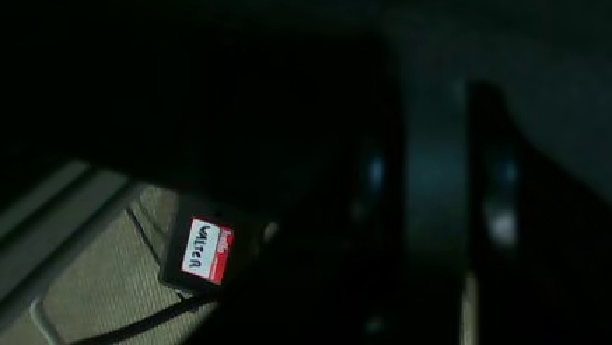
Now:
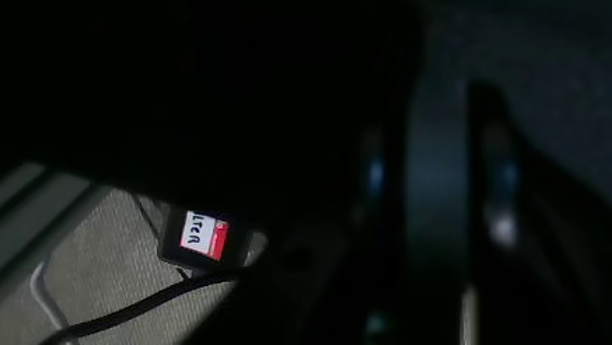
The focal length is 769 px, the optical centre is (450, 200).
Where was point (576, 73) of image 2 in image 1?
[574, 84]
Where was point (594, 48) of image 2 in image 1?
[590, 61]
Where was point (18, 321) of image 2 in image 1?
out of view
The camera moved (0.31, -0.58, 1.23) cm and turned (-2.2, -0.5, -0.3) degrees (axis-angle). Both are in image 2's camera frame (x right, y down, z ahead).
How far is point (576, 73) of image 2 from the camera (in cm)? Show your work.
Match in image 1: (574, 84)
Lens distortion: small
With the camera's turn undone = (574, 84) rotated by (2.2, 0.5, 0.3) degrees = (582, 54)
Disparity in y = 54 − 73 = -19 px
Pixels from centre = 54 − 200 = -146 px
Depth = (focal length × move down − pixels from centre × move ahead) ÷ disparity = (769 × (-0.58) − (-146) × 1.23) ÷ (-19) = (-446.02 − (-179.58)) ÷ (-19) = -266.44 ÷ (-19) = 14.0 cm
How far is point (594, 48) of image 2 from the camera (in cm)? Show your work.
Match in image 1: (590, 61)
Lens distortion: small
With the camera's turn undone = (590, 61) rotated by (2.2, 0.5, 0.3) degrees = (599, 31)
Disparity in y = 31 − 48 = -17 px
Pixels from centre = 31 − 200 = -169 px
Depth = (focal length × move down − pixels from centre × move ahead) ÷ disparity = (769 × (-0.58) − (-169) × 1.23) ÷ (-17) = (-446.02 − (-207.87)) ÷ (-17) = -238.15 ÷ (-17) = 14.0 cm
